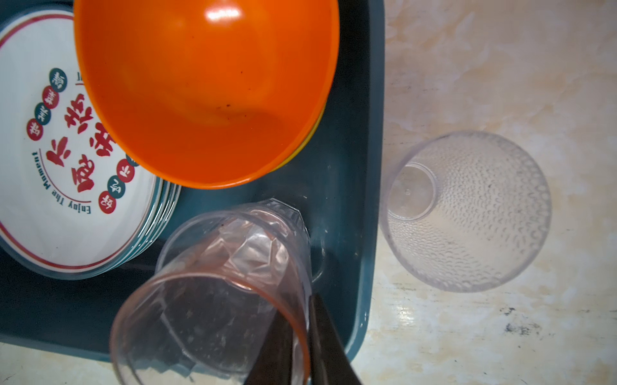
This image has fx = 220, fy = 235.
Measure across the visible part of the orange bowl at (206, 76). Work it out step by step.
Actual span ~ 10.4 cm
Edge pixels: (88, 94), (328, 94)
Span in the image = 328 - 88 = 240 px
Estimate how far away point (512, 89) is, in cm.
16.4
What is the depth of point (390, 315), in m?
0.191
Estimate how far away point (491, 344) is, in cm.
18.1
